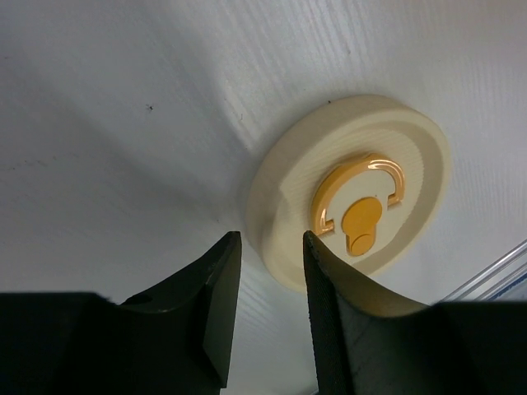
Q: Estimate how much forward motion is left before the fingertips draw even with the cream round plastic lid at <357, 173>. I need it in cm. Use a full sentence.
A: The forward distance from the fingertips along the tool axis to the cream round plastic lid at <357, 173> is 2.7 cm.
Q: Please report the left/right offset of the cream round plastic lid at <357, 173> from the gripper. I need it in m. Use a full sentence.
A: Lining my fingers up with the cream round plastic lid at <357, 173> takes a sideways move of 0.042 m to the right.
